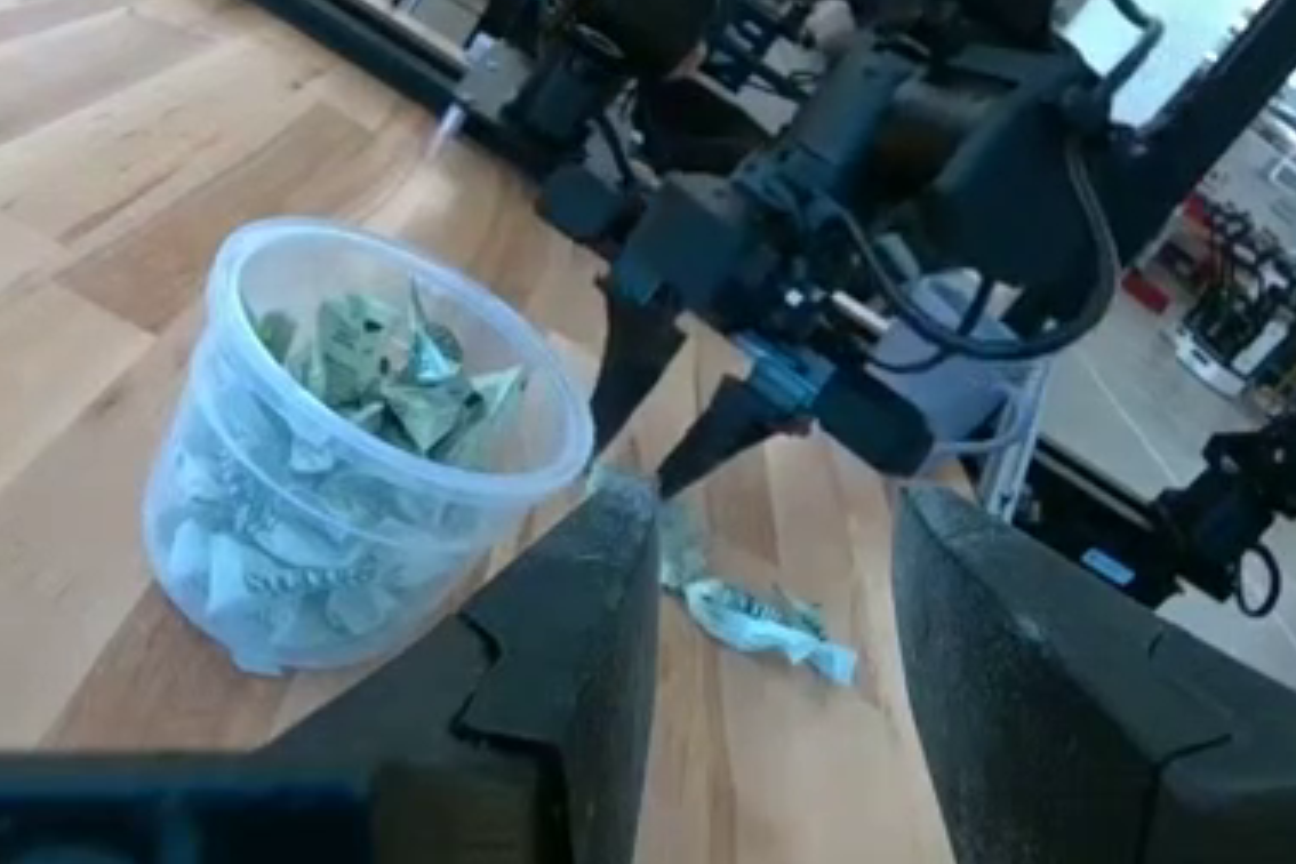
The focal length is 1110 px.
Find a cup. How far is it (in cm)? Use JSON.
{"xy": [358, 474], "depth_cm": 24.8}
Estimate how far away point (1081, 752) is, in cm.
7.2
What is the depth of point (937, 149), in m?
0.378
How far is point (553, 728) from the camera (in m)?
0.063
